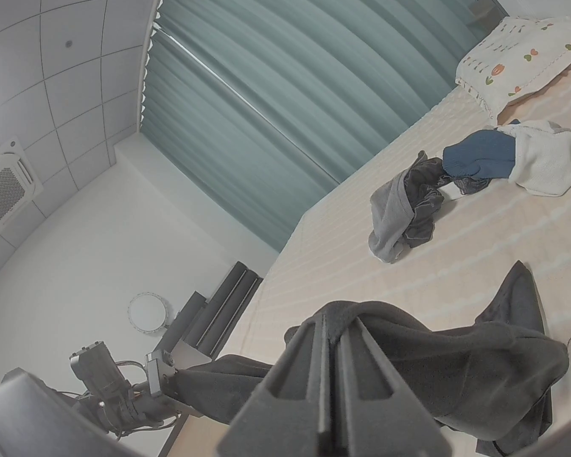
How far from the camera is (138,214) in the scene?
2.812 meters

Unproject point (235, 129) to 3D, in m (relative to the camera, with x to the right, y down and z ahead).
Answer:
(-0.515, -0.956, 2.032)

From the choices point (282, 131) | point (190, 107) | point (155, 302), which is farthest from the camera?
point (155, 302)

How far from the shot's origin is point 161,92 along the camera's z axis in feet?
7.060

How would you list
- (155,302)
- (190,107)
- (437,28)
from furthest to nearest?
1. (155,302)
2. (190,107)
3. (437,28)

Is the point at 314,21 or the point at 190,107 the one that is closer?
the point at 314,21

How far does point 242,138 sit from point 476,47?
1997 mm

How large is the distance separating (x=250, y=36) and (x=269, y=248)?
8.514 ft

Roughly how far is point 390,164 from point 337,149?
838 millimetres

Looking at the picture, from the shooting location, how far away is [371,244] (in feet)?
1.720

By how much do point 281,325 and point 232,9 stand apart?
210.6 cm

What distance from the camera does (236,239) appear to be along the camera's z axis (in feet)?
10.072

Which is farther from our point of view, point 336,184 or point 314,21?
point 336,184

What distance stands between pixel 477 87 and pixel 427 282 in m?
0.673

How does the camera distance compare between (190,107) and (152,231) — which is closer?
(190,107)

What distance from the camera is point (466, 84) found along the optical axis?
597 mm

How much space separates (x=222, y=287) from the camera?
2.744 metres

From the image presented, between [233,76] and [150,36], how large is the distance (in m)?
1.248

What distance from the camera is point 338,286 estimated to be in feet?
2.152

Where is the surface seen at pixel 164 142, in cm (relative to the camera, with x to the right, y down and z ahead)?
(-171.1, -112.0, 275.6)

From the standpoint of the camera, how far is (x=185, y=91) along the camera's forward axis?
197.8cm

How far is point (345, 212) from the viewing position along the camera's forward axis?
1.041 m

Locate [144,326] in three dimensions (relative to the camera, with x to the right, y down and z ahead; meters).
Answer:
(-1.765, 1.218, 2.442)
